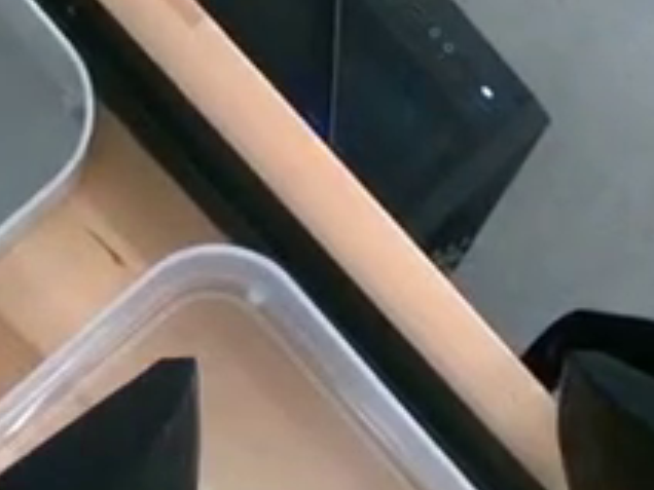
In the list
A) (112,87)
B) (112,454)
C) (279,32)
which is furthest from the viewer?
(279,32)

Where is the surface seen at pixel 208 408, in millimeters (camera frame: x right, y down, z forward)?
(-39, 54, 330)

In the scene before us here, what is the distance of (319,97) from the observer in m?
0.693

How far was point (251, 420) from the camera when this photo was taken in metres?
0.332

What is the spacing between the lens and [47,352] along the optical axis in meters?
0.327

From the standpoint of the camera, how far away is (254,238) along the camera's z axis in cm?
31.9

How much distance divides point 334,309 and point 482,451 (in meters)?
0.069

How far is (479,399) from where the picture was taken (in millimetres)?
340

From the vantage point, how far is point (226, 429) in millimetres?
331

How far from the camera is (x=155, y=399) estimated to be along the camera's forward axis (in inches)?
3.71

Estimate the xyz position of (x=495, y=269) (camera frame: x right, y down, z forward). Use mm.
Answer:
(198, 29, 1198)

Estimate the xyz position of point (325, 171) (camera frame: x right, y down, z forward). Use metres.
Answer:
(-0.001, -0.025, 0.336)

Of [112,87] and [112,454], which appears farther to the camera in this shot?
[112,87]

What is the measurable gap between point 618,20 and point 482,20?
0.563 ft

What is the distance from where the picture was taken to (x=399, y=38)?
27.62 inches

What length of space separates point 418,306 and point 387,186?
362 millimetres

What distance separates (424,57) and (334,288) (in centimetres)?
40.9

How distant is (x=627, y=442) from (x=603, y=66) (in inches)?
47.42

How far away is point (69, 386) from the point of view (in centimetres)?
32.2

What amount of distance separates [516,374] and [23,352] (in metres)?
0.165

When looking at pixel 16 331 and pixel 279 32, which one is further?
pixel 279 32

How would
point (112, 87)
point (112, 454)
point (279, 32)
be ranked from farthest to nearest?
point (279, 32)
point (112, 87)
point (112, 454)
